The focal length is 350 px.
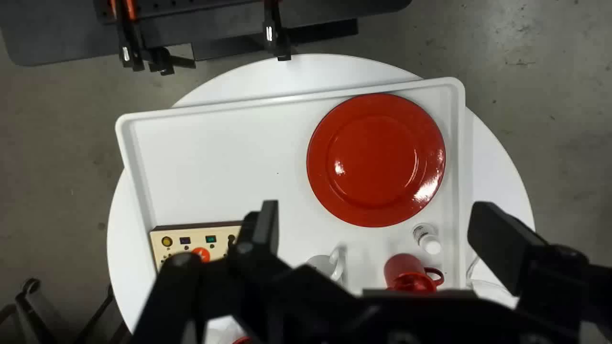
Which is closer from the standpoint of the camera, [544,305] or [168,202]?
[544,305]

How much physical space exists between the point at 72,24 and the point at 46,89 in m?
1.268

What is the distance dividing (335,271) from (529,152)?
3.576 ft

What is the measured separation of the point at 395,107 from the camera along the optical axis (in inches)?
24.83

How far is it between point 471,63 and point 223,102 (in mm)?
1043

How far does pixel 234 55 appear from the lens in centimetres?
142.7

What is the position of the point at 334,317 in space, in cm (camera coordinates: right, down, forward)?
(0.7, 3.3, 8.1)

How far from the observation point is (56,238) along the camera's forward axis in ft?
5.618

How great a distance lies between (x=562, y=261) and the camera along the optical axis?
0.367 ft

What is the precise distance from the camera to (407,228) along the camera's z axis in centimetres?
71.6

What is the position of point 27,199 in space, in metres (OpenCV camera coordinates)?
(-1.327, 0.127, 1.670)

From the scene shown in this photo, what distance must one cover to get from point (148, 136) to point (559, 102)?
142.9cm

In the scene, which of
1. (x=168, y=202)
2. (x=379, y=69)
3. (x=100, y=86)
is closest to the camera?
(x=379, y=69)

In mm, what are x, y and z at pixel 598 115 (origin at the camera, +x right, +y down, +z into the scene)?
(1106, -218, 1330)

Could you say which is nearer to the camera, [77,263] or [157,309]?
[157,309]

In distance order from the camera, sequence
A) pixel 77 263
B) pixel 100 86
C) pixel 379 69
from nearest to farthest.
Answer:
pixel 379 69 < pixel 100 86 < pixel 77 263

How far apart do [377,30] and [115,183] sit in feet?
4.348

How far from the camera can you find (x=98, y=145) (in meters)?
1.579

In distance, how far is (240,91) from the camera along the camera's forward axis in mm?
665

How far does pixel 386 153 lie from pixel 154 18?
44.6 cm

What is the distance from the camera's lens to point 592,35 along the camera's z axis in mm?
1260

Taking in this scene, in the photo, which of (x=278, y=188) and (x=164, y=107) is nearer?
(x=278, y=188)

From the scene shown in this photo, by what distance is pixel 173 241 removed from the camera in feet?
2.391
